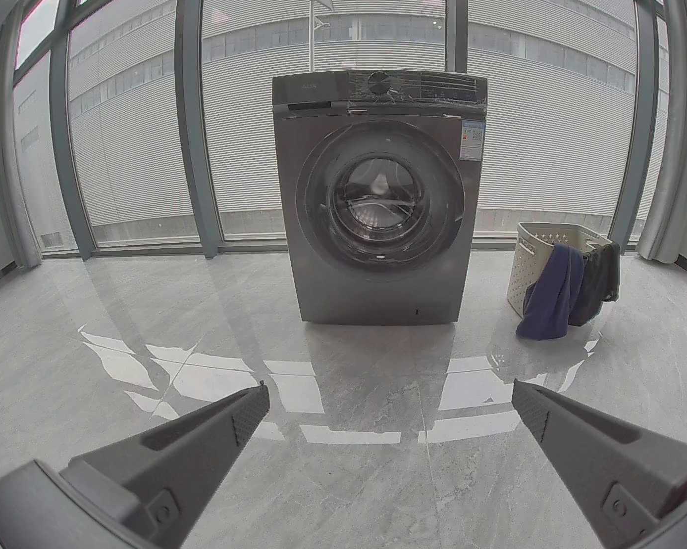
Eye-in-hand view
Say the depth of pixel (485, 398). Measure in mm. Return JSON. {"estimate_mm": 615}
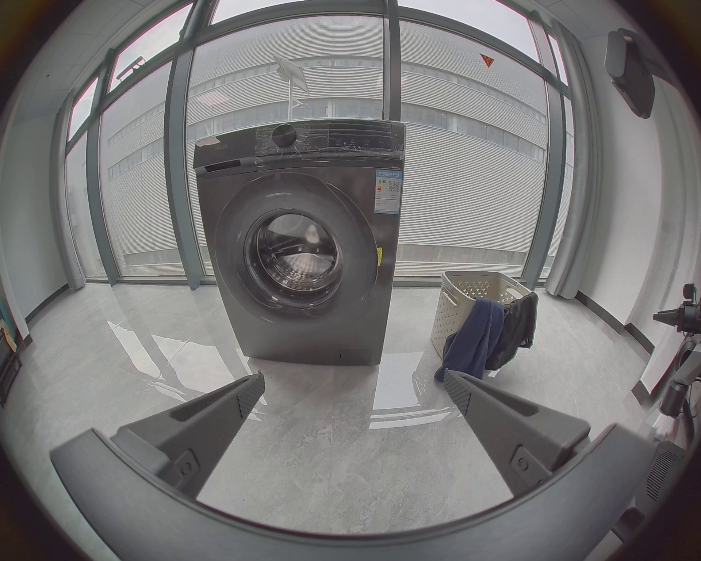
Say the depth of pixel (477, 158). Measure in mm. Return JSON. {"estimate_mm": 1026}
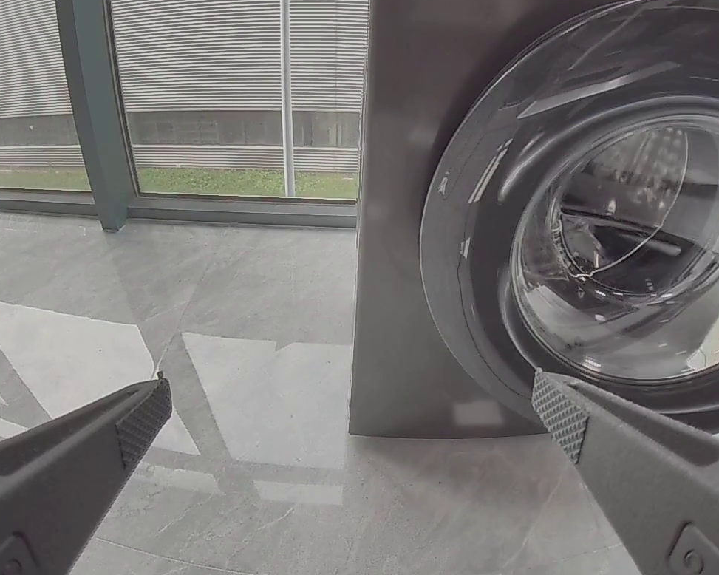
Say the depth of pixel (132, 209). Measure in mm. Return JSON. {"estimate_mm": 1123}
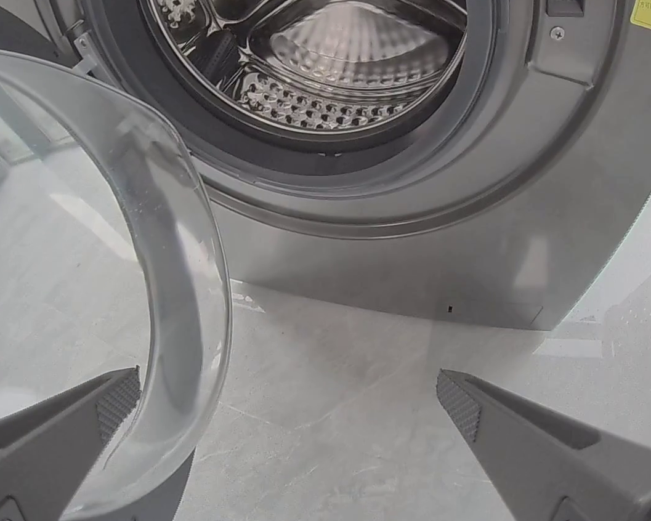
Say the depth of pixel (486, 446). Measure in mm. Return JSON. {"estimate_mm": 86}
